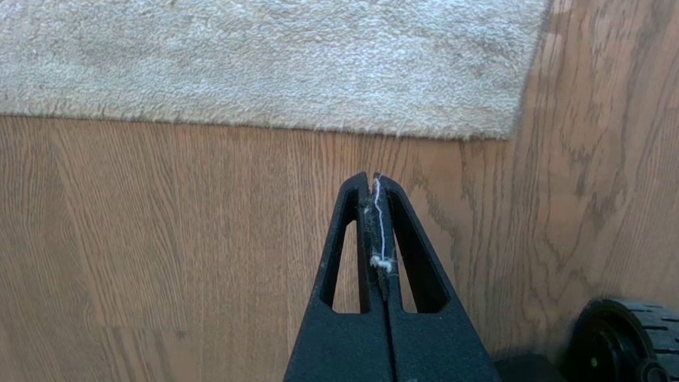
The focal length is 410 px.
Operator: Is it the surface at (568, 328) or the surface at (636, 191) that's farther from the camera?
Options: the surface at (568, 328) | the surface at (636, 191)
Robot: the surface at (568, 328)
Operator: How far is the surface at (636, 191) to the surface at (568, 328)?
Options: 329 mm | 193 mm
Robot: 193 mm
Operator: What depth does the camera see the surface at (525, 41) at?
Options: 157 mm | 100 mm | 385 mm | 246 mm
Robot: 385 mm
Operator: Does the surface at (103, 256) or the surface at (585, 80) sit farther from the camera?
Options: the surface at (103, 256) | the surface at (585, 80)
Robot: the surface at (103, 256)
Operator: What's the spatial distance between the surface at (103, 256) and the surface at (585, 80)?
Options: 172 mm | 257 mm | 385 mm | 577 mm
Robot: 577 mm
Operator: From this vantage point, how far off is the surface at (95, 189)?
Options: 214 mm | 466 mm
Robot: 466 mm
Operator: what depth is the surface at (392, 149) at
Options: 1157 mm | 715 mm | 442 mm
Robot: 442 mm
